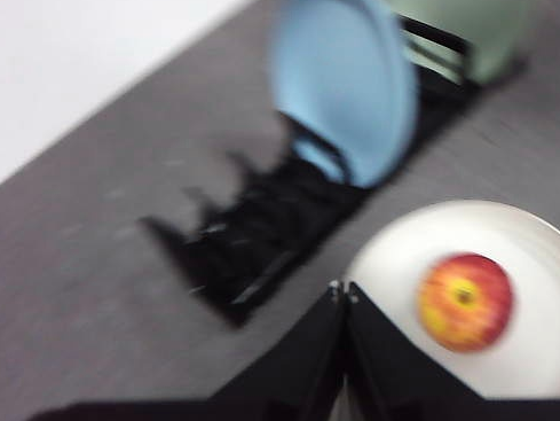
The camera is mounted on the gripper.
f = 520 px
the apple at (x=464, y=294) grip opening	6.9 centimetres
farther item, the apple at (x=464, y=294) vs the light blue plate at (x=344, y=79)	the light blue plate
